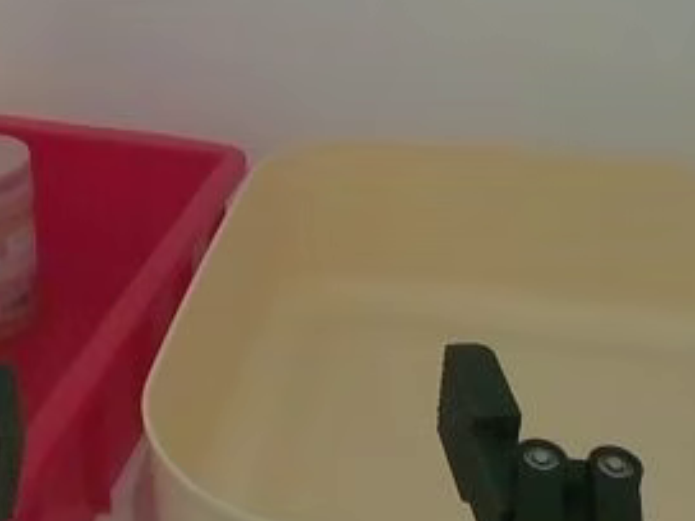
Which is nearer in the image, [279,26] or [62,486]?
[62,486]

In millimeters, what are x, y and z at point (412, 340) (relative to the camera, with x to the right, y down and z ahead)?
(27, 34, 450)

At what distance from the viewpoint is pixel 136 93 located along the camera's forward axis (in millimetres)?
510

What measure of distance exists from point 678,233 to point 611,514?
0.31m

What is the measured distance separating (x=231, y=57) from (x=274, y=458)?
207 mm

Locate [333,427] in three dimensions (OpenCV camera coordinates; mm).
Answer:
(-7, 64, 400)

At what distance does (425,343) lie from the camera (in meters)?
0.45

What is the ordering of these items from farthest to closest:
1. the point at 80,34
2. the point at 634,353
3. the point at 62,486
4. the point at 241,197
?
1. the point at 80,34
2. the point at 634,353
3. the point at 241,197
4. the point at 62,486

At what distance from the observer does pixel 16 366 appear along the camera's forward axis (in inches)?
16.05

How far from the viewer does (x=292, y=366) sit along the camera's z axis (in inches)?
16.93

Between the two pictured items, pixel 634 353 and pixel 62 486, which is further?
pixel 634 353

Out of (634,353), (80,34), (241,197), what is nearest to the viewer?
(241,197)

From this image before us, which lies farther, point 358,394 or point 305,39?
point 305,39

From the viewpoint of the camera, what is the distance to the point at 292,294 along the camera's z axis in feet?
1.52

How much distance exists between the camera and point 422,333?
455 mm

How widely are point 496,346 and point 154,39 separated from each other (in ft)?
0.73

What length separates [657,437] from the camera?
0.41m

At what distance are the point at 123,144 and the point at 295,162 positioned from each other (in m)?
0.08

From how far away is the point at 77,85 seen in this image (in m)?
0.51

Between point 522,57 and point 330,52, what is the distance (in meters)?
0.09

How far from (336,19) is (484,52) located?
7.0 centimetres

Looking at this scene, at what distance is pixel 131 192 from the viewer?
0.46 m

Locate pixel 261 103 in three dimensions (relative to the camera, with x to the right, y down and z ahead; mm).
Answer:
(-43, -79, 501)
